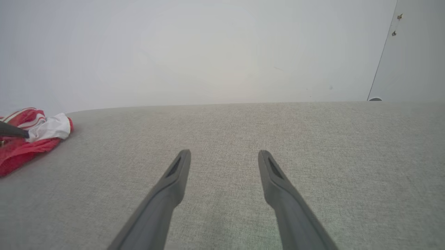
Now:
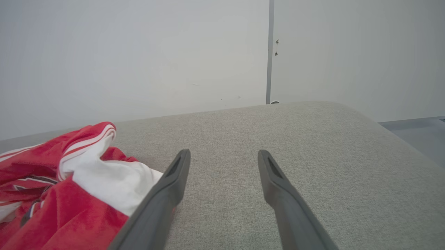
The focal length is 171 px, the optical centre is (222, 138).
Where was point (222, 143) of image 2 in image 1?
[348, 155]
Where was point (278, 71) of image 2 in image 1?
[392, 58]
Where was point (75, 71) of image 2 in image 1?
[153, 47]
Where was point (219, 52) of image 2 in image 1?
[318, 28]
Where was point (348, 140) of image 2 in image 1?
out of view
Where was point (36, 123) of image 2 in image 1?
[114, 97]
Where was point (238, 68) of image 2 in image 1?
[340, 49]
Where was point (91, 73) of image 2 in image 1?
[168, 50]
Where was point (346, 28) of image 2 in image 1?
out of view
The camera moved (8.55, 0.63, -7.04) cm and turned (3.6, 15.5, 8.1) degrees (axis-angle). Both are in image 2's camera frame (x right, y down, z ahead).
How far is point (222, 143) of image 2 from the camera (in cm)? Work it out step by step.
Match in image 1: (348, 155)
Lens distortion: small
Without the rotation = (348, 155) rotated by (-3.6, -15.5, -8.1) degrees = (289, 150)
Shift in x = 289 - 222 = 67 px
Pixels from centre = 289 - 222 = 67 px
Depth = (focal length · move right - pixels from centre · move ahead) / shift = (171 · 8.55 - 67 · (-7.04)) / 67 = (1462.05 - (-471.68)) / 67 = 1933.73 / 67 = 28.9 cm
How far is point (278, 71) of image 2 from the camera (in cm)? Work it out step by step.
Match in image 1: (392, 58)
Lens distortion: too large to triangulate
Depth by eye ≈ 62.5 cm
